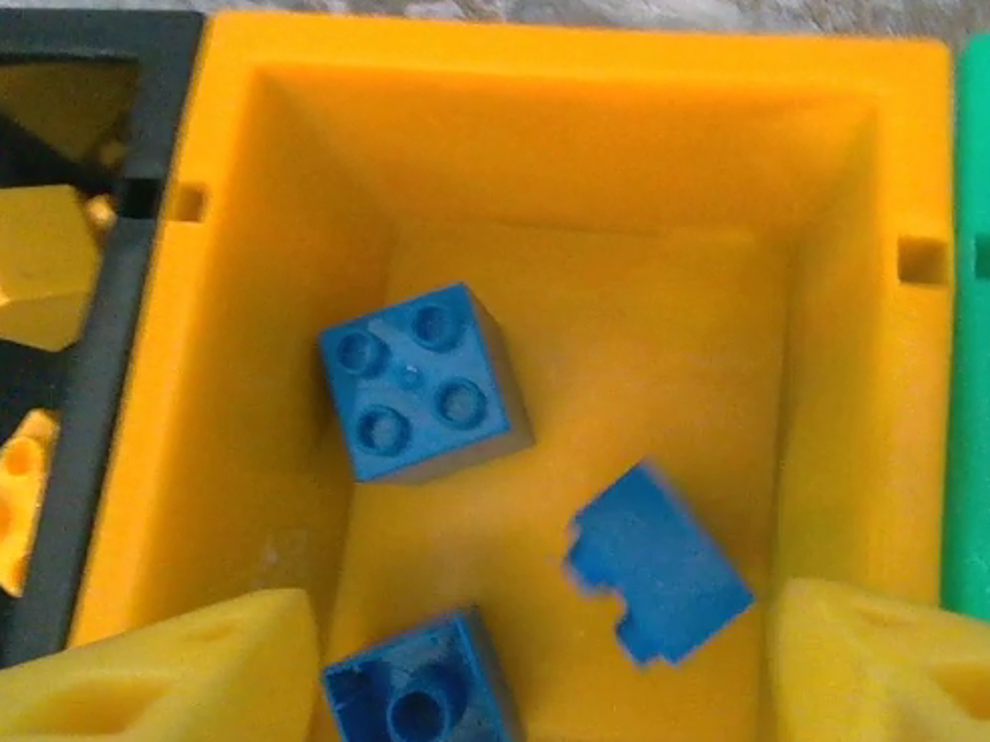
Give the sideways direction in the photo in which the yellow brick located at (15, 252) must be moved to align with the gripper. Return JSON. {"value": "right"}
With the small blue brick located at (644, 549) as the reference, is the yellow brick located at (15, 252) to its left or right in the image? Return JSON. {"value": "left"}
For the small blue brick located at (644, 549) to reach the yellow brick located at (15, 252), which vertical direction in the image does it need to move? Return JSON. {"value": "up"}
